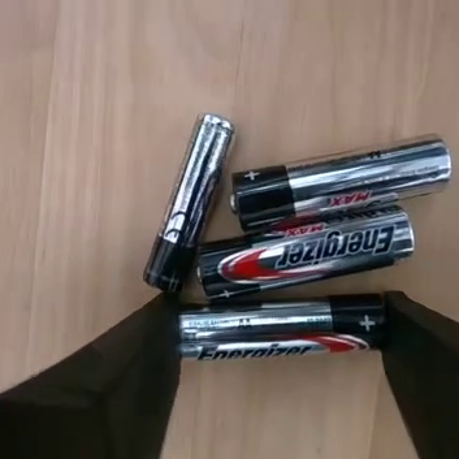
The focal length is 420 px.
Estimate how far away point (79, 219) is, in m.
0.102
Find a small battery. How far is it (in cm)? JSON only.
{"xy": [170, 258], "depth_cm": 9.4}
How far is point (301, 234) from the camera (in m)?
0.090
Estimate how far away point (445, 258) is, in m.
0.100
